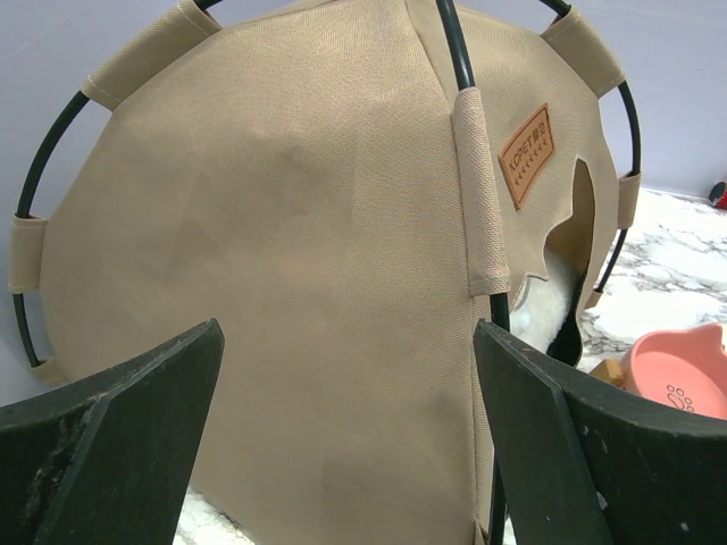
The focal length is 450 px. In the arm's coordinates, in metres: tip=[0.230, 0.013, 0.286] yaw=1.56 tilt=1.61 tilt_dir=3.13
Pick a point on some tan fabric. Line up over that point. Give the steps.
Tan fabric: at (571, 34)
Going straight down, the gripper lands at: (331, 450)
Offset right in the picture ~ 0.120 m
Offset up in the picture ~ 0.183 m
Picture right, in the arm's axes = (cos(yaw), sin(yaw)) = (cos(1.56), sin(1.56)) = (0.011, 1.000)
Picture up, in the arm's axes = (-sin(yaw), cos(yaw)) = (-1.000, 0.011)
Move = offset right * picture right + offset up * picture up = 0.120 * (0.011, 1.000) + 0.183 * (-1.000, 0.011) = (-0.182, 0.122) m
New position = tip + move = (0.230, 0.013) + (-0.182, 0.122) = (0.048, 0.135) m
Distance to move = sqrt((-0.182)**2 + 0.122**2) = 0.219 m
Lined up already (within 0.02 m)? 0.219 >= 0.02, so no
